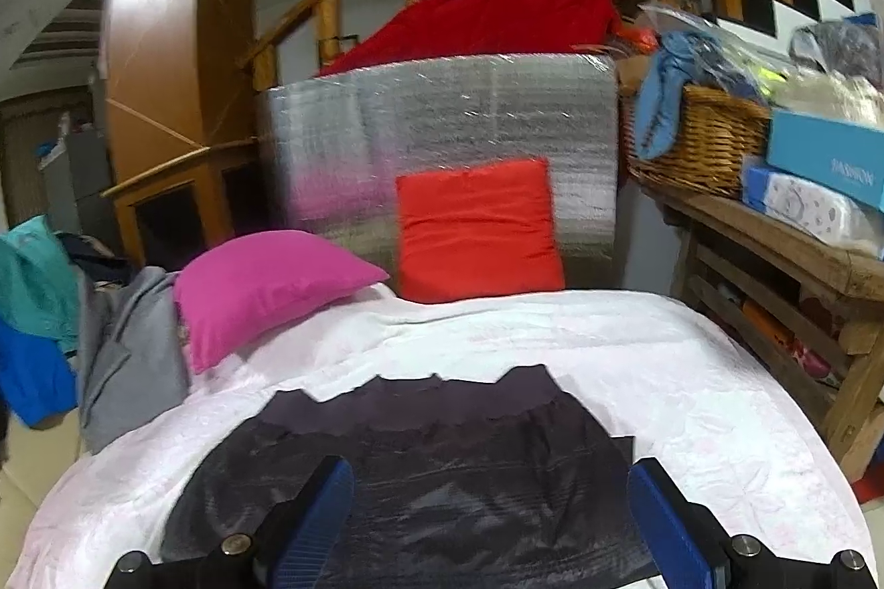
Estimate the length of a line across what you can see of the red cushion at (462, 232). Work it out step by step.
Actual size: about 39.6 cm
Edge pixels: (399, 239), (554, 223)
Size in the image = sqrt((554 - 399)^2 + (239 - 223)^2) = 156 px
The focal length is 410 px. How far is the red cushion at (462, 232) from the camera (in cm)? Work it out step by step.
Distance from the camera = focal length * actual size / size in the image = 410 * 39.6 / 156 = 104.1 cm
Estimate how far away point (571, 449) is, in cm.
42.3
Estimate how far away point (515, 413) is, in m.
0.488
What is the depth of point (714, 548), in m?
0.070
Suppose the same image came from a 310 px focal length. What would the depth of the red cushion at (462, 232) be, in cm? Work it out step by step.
Distance from the camera = focal length * actual size / size in the image = 310 * 39.6 / 156 = 78.7 cm
